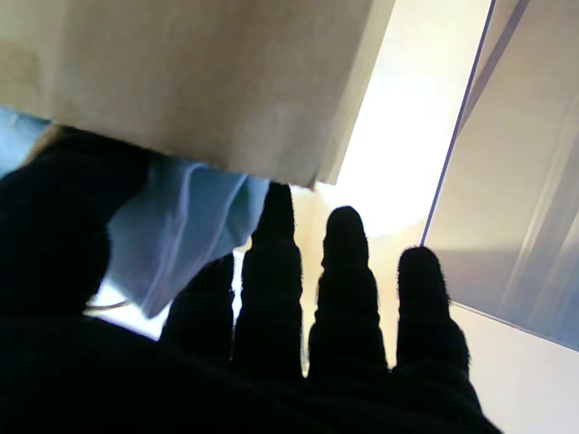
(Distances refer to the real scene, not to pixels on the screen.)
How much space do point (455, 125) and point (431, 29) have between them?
0.133 metres

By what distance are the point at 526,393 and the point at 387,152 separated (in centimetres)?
36.9

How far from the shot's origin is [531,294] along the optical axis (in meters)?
0.464

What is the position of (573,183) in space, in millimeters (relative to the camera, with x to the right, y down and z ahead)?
(351, -41, 441)

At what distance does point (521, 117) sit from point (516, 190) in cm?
9.4

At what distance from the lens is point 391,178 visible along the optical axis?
482 mm

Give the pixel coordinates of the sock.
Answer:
(182,223)

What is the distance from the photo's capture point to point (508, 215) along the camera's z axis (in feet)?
1.520

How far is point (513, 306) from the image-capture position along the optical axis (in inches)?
18.50

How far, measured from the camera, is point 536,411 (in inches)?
18.38

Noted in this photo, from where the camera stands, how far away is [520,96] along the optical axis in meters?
0.449

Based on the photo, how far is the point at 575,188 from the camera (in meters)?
0.441

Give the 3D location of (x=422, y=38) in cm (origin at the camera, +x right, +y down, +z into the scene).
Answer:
(17.8, -24.2, 46.2)

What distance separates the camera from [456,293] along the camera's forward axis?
0.487 metres

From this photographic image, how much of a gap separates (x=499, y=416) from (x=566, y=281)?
199 millimetres
